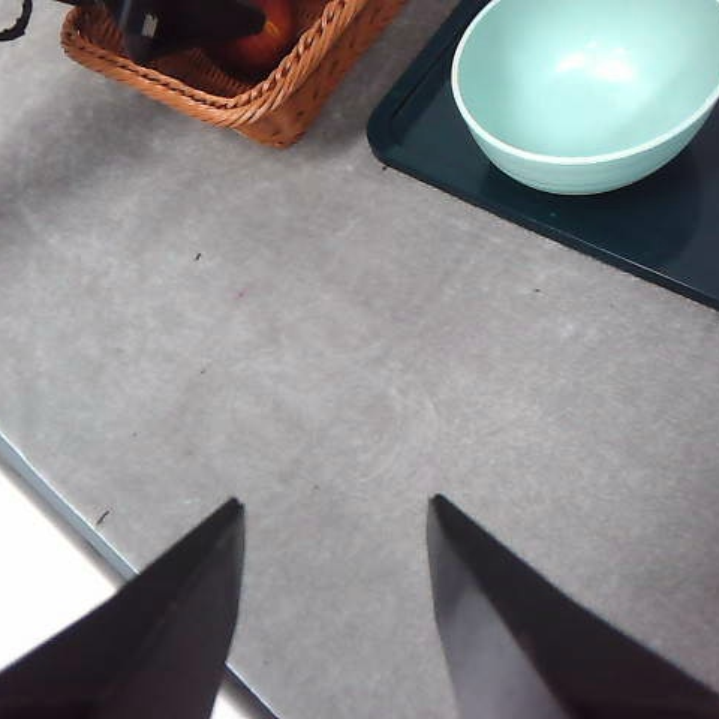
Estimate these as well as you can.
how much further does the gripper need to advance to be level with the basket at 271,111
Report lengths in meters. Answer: 0.276 meters more.
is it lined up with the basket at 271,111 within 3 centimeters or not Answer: No
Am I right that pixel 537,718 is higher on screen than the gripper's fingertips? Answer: No.
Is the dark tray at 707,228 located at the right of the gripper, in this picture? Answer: Yes
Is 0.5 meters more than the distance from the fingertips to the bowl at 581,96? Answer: Yes
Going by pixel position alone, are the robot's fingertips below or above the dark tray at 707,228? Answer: The robot's fingertips appear below the dark tray at 707,228 in the image.
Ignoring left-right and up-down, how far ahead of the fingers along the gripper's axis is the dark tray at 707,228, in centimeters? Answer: 20.8 centimeters from the fingertips.
